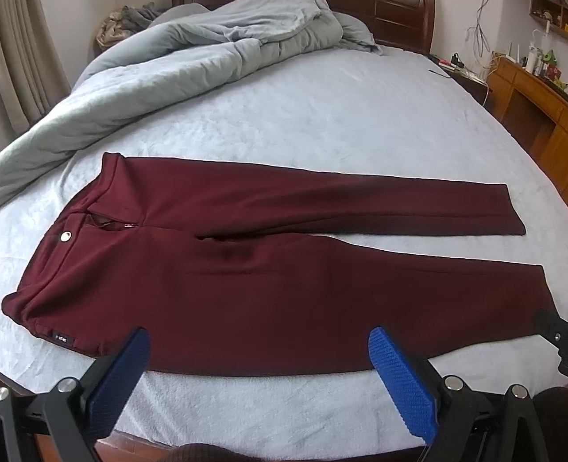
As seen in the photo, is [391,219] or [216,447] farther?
[391,219]

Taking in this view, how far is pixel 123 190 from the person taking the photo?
15.77 inches

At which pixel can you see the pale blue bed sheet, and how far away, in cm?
(303, 124), 63.7 cm

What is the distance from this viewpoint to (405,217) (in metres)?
0.426

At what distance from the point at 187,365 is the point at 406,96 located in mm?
1017

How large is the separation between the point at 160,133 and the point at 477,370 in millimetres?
766

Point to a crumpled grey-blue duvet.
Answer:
(153, 62)

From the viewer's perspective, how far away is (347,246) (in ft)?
1.215

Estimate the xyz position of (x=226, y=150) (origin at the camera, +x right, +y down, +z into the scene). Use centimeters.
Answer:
(-11.6, -16.6, 53.5)

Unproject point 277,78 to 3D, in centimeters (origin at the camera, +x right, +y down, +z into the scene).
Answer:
(-1.2, -53.8, 85.4)

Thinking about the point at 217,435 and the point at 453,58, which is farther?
the point at 453,58

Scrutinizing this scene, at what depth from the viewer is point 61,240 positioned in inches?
12.58

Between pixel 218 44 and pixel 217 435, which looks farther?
pixel 218 44

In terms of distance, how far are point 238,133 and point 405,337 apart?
52.2 centimetres

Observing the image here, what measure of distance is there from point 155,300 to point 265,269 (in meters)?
0.142

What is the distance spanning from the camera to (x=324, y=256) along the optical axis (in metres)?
0.354

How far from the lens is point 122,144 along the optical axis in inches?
21.47

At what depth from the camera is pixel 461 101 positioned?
0.899 metres

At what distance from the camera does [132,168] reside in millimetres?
440
